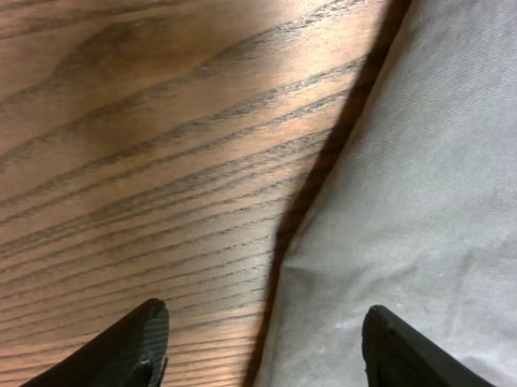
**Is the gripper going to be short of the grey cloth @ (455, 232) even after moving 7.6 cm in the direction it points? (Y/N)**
N

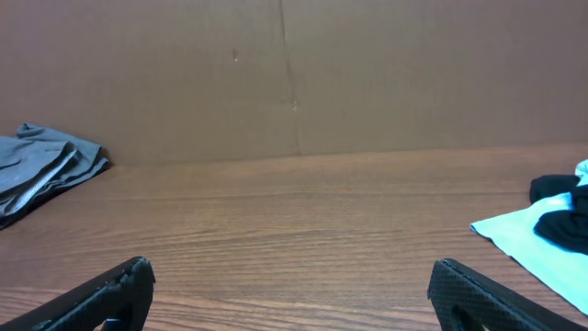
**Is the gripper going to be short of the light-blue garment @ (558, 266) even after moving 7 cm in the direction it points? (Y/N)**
Y

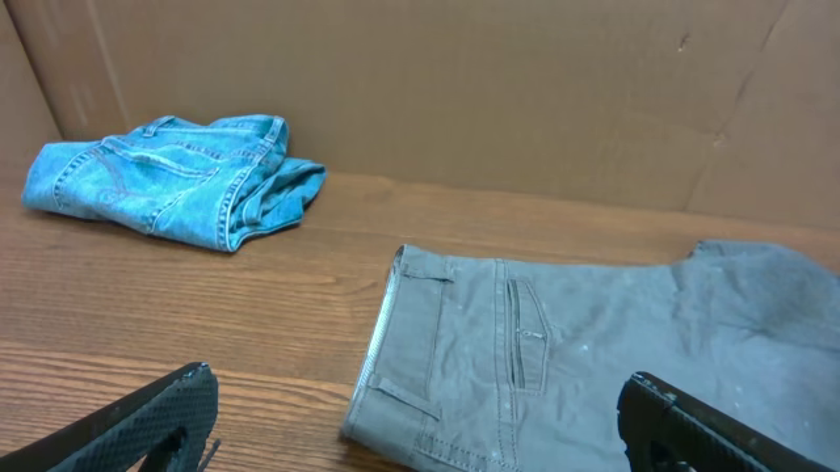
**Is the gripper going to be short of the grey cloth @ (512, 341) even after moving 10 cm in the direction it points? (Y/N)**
Y

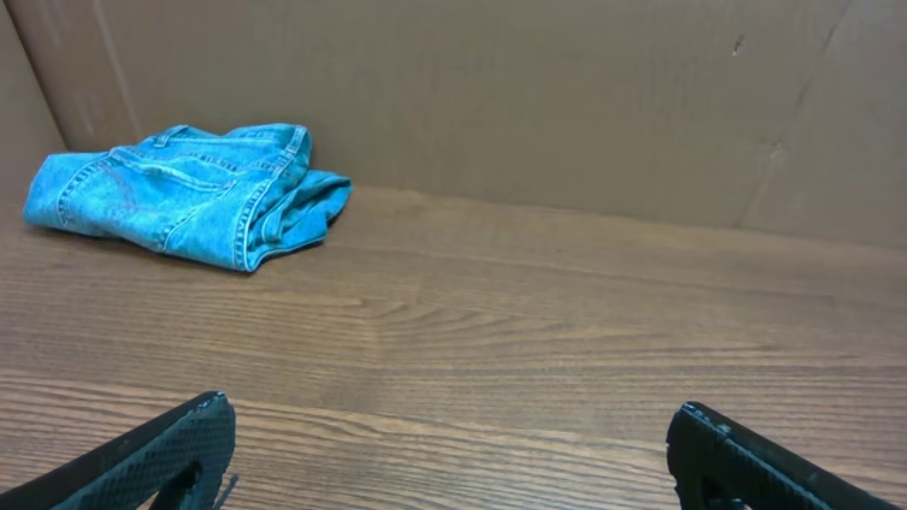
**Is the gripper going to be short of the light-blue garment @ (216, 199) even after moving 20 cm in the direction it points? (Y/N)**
Y

